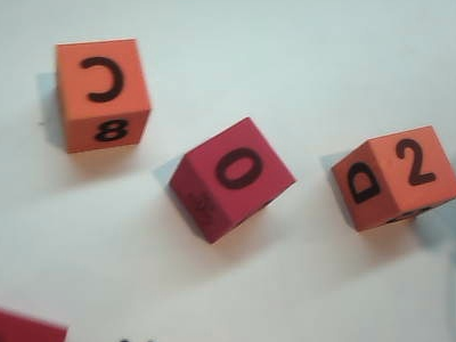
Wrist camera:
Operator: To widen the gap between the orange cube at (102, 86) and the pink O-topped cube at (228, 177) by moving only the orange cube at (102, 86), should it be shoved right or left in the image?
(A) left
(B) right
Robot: A
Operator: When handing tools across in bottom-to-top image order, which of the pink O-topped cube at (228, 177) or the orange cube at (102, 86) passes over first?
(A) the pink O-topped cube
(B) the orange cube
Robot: A
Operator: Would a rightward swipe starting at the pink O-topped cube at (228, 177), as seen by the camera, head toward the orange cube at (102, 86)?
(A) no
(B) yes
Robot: A
